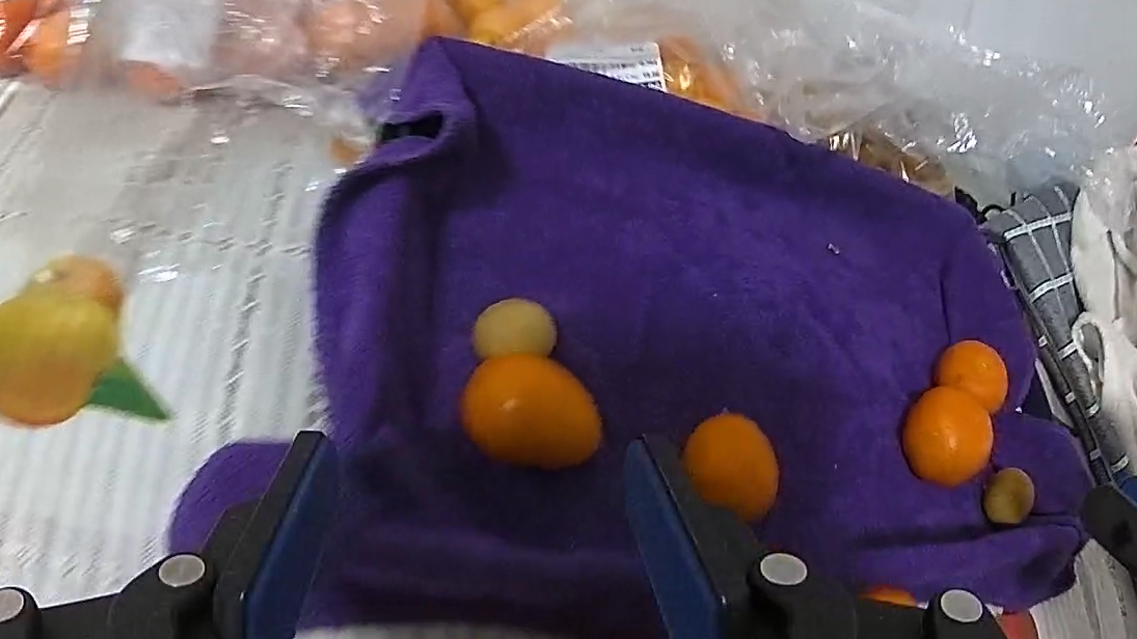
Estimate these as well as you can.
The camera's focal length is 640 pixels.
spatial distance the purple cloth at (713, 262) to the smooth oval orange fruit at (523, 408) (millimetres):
133
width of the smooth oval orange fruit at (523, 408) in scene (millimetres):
39
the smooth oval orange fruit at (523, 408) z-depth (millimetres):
170
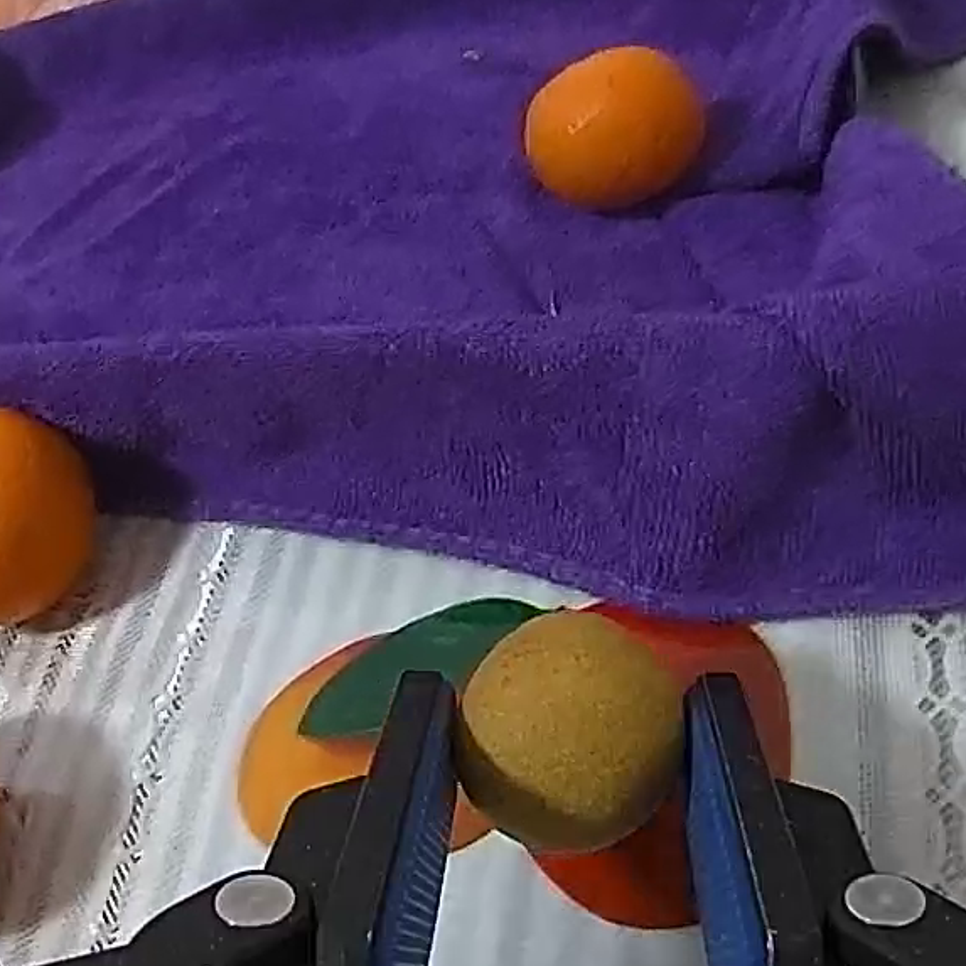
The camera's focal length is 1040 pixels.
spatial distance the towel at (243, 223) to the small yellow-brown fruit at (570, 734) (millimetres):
193
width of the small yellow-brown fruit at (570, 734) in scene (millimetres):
25
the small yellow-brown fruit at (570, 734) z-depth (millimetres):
106
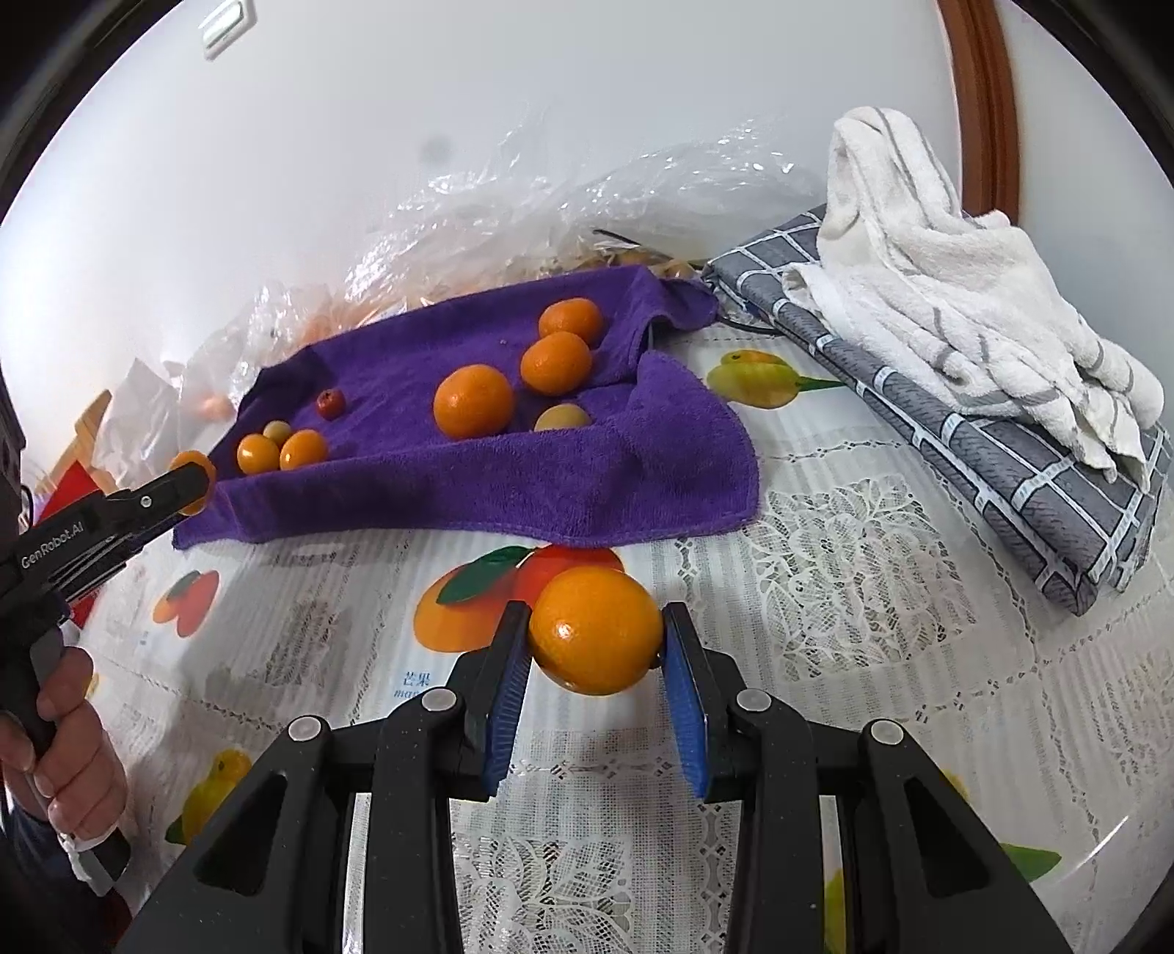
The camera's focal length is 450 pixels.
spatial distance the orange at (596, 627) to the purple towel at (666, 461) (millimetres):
76
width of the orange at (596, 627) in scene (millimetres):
32
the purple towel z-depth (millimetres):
159
